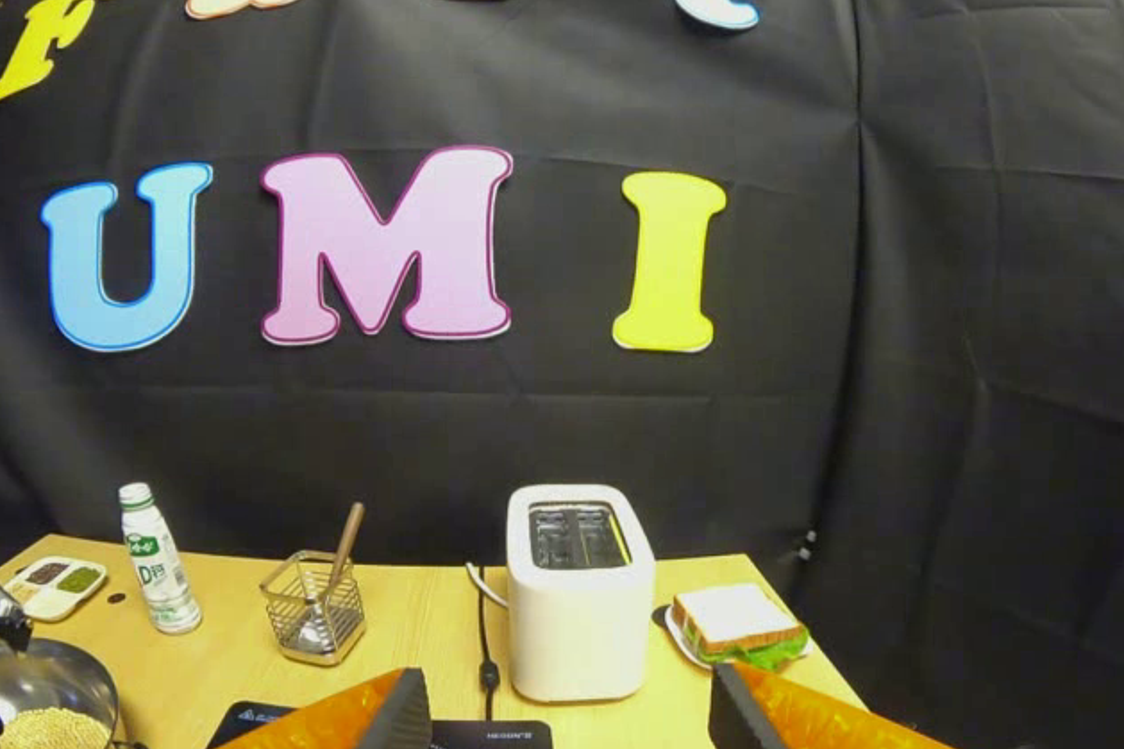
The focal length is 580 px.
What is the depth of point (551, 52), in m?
0.740
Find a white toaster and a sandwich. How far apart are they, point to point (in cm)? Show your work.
White toaster: pixel (583, 571), depth ≈ 46.8 cm
Sandwich: pixel (733, 624), depth ≈ 54.2 cm
Difference across the image ≈ 18.3 cm
Depth difference = 54.2 - 46.8 = 7.4 cm
Total distance = sqrt(difference across the image^2 + depth difference^2) = sqrt(18.3^2 + 7.4^2) = 19.7 cm
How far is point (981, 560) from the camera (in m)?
0.732
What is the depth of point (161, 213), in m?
0.677
